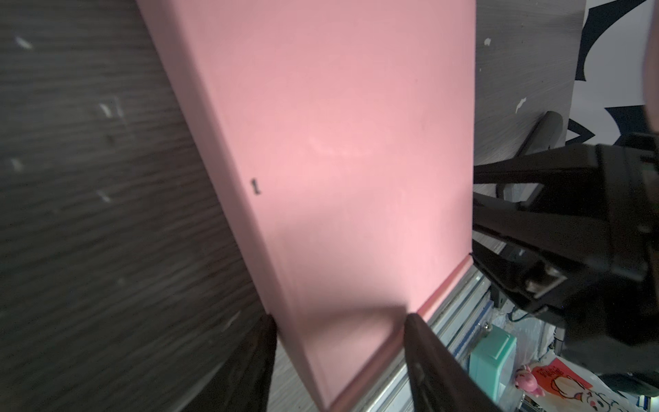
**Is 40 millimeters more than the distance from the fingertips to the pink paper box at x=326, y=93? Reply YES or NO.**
NO

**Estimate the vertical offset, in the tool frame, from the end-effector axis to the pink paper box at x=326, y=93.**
up: 83 millimeters

